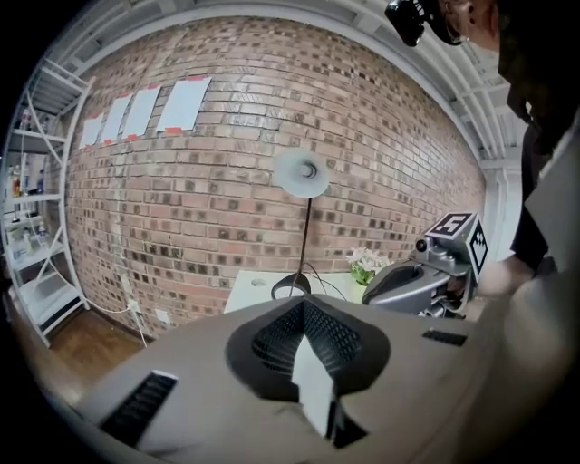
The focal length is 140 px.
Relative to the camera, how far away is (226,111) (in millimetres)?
431

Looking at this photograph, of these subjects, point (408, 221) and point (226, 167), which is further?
point (408, 221)

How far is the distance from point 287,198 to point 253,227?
18.5 centimetres

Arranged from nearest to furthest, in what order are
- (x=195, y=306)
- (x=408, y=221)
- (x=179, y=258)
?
(x=179, y=258), (x=195, y=306), (x=408, y=221)

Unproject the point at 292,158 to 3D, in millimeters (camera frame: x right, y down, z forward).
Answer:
(-18, -171, 315)

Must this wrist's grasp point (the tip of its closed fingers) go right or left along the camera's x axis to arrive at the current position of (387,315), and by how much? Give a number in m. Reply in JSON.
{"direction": "right", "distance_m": 0.038}

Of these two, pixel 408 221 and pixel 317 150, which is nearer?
pixel 317 150

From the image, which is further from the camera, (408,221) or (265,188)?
(408,221)

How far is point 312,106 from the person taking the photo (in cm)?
50.3

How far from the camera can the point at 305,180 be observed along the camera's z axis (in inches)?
15.65

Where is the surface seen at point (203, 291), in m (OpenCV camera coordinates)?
(-0.460, 0.308, 0.541)

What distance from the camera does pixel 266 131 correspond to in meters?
0.489

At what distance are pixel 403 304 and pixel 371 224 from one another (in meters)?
0.643

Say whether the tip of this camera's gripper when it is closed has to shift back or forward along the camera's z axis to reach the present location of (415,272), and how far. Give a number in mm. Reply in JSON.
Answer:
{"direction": "forward", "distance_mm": 39}

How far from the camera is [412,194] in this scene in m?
0.727

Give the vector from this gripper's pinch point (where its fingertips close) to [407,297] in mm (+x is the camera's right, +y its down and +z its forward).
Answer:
(102, 19, -1)

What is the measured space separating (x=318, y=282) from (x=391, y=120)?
101.1cm

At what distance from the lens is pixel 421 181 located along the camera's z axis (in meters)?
0.734

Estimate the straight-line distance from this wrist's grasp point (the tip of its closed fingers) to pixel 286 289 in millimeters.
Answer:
421

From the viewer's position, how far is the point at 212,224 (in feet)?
1.670

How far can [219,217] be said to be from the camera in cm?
51.1

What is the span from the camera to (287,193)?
0.556m

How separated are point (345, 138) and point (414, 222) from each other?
2.365 ft

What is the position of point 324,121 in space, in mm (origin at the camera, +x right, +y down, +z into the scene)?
(116, -485, 530)

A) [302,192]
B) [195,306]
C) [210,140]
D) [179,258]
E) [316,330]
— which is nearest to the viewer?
[316,330]

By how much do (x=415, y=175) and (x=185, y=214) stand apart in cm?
129.7

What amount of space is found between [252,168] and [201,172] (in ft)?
0.696
